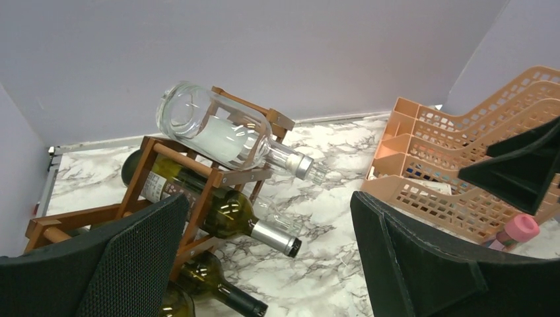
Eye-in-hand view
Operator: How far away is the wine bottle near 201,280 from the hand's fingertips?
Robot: Around 0.310m, I'd say.
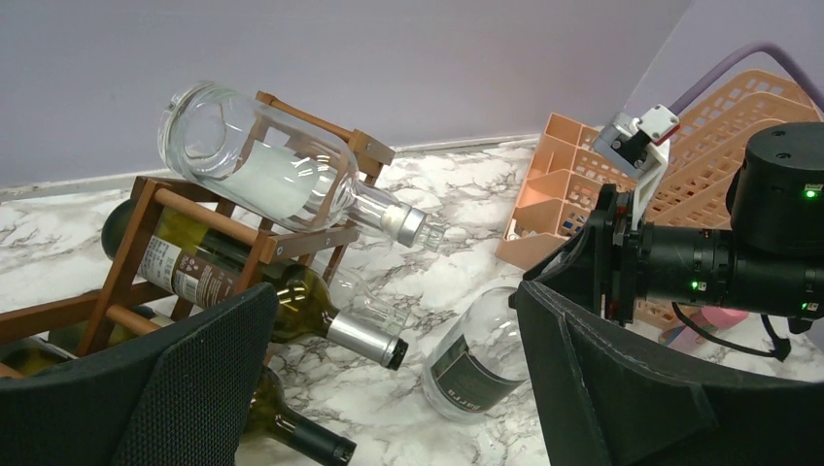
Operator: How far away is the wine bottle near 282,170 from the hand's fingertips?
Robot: Around 0.247m, I'd say.
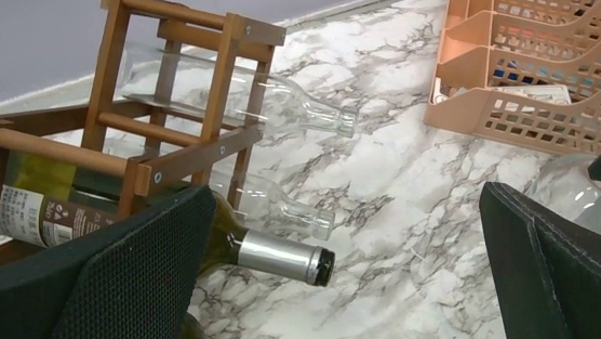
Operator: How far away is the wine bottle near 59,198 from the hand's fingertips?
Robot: Around 0.288m, I'd say.
